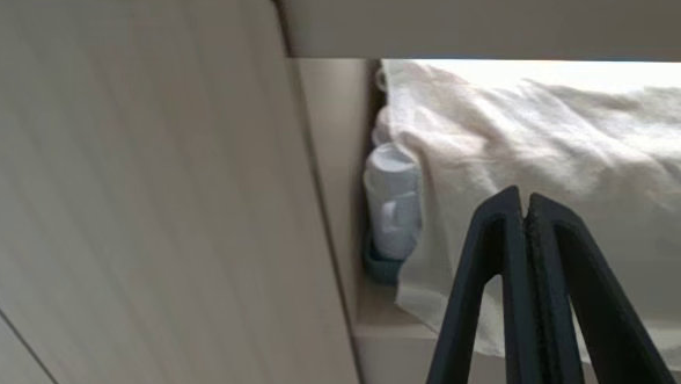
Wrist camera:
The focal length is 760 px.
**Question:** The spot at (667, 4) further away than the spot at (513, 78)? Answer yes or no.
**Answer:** No

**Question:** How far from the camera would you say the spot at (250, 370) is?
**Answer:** About 37.4 inches

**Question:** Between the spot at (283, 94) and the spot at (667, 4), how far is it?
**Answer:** About 12.2 inches

